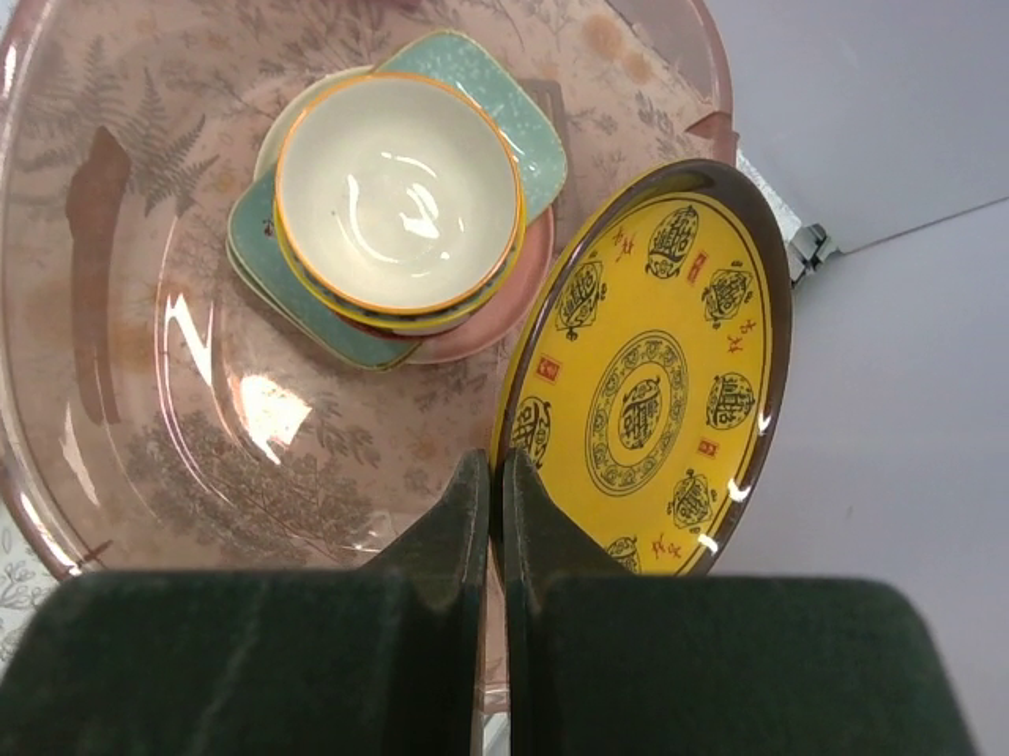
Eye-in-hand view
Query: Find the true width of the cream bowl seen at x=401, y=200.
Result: Maybe 4.4in.
